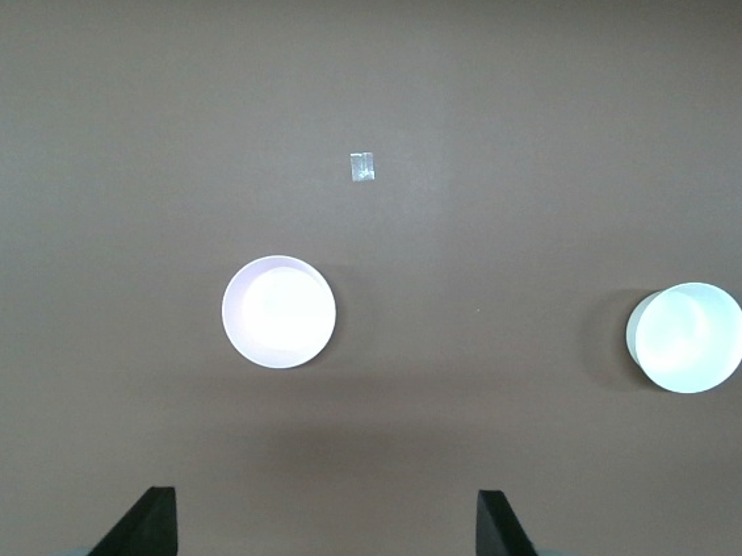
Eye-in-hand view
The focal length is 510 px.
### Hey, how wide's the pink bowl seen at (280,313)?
~12.2 centimetres

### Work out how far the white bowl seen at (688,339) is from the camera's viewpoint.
~56.8 centimetres

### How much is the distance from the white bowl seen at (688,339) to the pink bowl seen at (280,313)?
~45.8 centimetres

